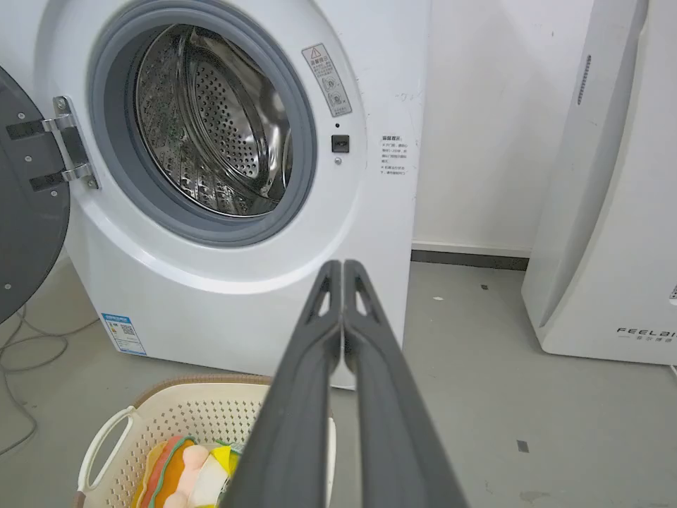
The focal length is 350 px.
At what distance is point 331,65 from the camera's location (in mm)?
389

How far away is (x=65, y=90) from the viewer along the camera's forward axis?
1.563 feet

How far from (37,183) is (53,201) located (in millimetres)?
33

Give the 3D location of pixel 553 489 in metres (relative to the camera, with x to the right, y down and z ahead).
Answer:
(0.327, 0.358, 0.517)

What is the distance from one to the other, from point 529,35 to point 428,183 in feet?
1.241

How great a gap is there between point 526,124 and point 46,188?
93.5cm

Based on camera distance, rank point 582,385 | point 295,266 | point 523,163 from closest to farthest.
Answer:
point 295,266
point 582,385
point 523,163

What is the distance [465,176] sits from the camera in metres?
0.888

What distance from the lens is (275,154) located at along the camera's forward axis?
0.853 m

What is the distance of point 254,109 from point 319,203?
456mm

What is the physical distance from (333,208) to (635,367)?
71.6 centimetres

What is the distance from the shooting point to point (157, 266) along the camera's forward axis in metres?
0.596

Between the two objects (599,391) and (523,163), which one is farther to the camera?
(523,163)

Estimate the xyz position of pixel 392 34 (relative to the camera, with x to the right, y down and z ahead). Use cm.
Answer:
(5.5, -22.3, 34.7)

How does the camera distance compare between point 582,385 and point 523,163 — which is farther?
point 523,163

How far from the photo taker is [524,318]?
0.839 metres

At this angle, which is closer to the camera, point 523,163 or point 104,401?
point 104,401

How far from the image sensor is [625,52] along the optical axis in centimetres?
45.6

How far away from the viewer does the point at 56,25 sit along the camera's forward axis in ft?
1.405

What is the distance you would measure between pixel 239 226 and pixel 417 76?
0.358m

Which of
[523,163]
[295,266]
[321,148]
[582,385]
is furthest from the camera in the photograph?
[523,163]

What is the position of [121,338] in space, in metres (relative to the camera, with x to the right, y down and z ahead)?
(-0.454, 0.176, 0.719)

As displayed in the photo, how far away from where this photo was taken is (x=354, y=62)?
368 mm
